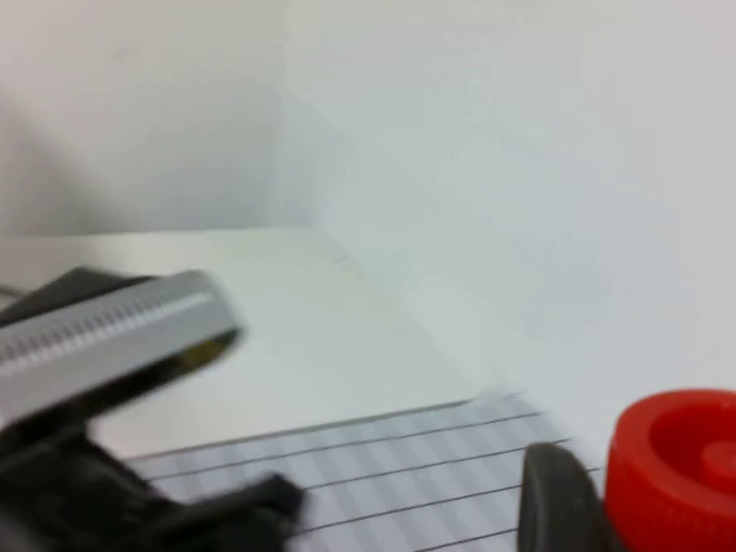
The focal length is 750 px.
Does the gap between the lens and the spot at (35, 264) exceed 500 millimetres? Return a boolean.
True

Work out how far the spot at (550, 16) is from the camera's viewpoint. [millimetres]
About 753 millimetres.

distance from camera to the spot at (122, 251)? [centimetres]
Its depth is about 111.3 centimetres.

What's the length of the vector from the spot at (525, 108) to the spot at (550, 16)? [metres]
That's roughly 0.092 metres.

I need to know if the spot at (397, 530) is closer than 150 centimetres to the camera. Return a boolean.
True

